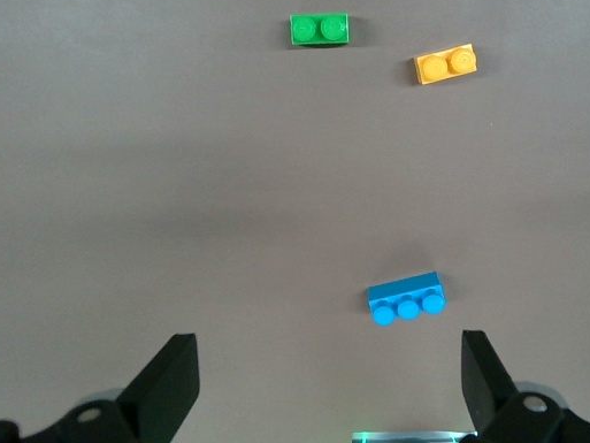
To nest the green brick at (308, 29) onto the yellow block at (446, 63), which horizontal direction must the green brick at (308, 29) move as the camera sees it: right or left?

right

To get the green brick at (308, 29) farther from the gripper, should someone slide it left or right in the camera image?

left

